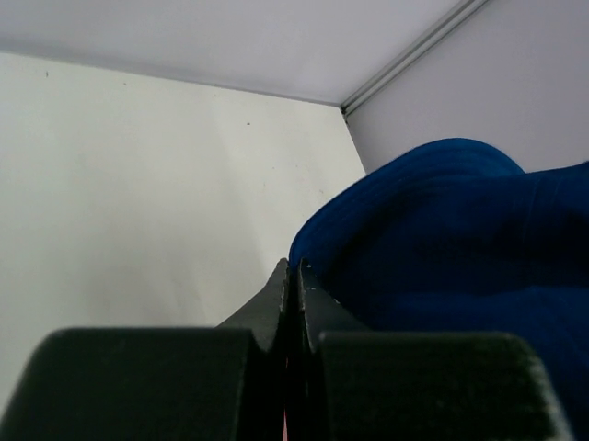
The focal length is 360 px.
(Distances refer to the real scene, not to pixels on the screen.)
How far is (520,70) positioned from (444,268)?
0.702 meters

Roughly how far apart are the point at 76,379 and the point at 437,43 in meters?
0.915

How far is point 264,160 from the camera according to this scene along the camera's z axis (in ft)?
2.223

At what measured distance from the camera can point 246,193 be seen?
620 millimetres

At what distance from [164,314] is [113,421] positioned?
0.469 m

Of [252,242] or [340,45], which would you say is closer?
[252,242]

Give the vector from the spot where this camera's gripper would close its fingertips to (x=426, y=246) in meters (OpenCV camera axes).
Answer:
(0.064, -0.006, 0.023)

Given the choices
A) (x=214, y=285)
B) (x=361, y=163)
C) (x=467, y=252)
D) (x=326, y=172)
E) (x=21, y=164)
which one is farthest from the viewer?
(x=361, y=163)

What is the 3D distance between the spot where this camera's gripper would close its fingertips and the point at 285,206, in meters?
0.522

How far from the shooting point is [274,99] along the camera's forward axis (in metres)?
0.763

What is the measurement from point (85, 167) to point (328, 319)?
478 mm

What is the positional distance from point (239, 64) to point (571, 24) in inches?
23.12

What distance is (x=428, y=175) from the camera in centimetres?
17.1

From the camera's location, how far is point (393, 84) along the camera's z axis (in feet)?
2.862

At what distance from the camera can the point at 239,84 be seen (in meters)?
0.711

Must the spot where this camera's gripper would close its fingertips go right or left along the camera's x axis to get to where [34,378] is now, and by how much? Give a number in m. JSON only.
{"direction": "left", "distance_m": 0.022}

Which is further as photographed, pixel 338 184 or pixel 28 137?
pixel 338 184

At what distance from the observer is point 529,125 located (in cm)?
68.5

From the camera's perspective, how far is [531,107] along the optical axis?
679 millimetres

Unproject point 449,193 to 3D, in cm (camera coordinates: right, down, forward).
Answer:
(7.4, -1.5, 17.5)

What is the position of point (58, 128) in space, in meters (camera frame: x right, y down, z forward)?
(-0.306, -0.122, 0.456)

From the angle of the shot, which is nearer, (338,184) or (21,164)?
(21,164)

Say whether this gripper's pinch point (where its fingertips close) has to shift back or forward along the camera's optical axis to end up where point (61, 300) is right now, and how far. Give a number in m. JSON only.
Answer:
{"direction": "forward", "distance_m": 0.245}

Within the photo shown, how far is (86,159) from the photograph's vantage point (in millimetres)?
465

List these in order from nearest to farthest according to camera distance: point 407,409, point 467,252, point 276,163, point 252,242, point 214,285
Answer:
point 407,409, point 467,252, point 214,285, point 252,242, point 276,163

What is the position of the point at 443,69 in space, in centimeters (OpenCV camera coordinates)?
(32.0, -33.9, 78.5)

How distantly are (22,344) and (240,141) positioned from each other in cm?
43.8
